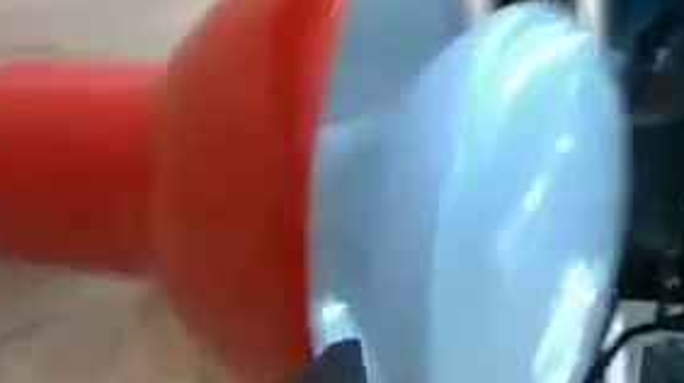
which farther the point at (326, 1) or the point at (40, 330)	The point at (40, 330).
greater camera distance (the point at (272, 153), the point at (35, 369))	The point at (35, 369).
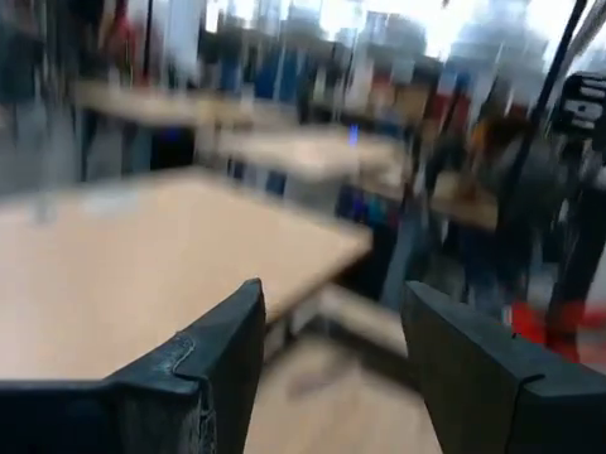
which farther the point at (405, 71) or the point at (407, 231)	The point at (405, 71).
greater camera distance (the point at (529, 59), the point at (188, 199))	The point at (529, 59).
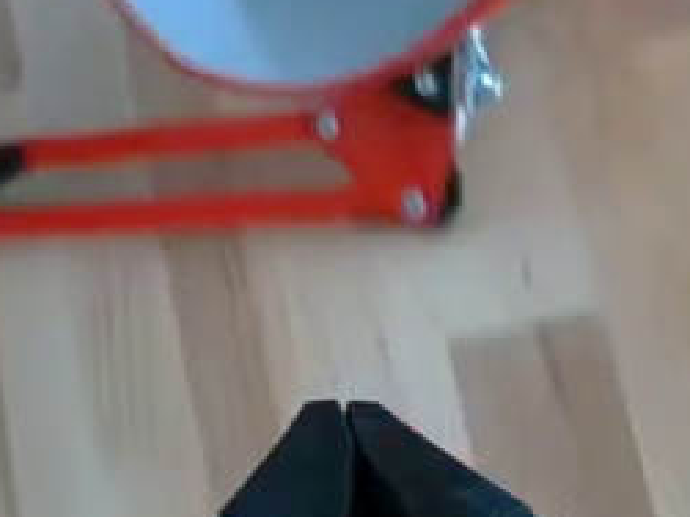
greater camera distance (the point at (303, 449), the point at (114, 169))	The point at (114, 169).
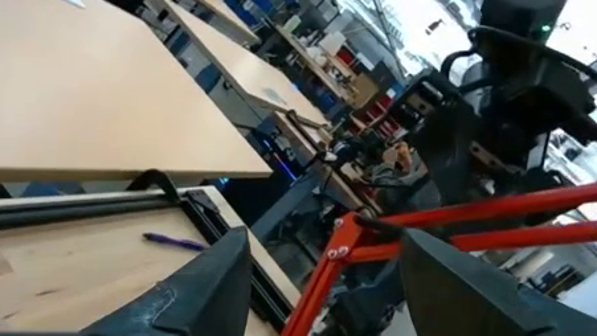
greater camera distance (the point at (585, 29), the point at (473, 225))	The point at (585, 29).
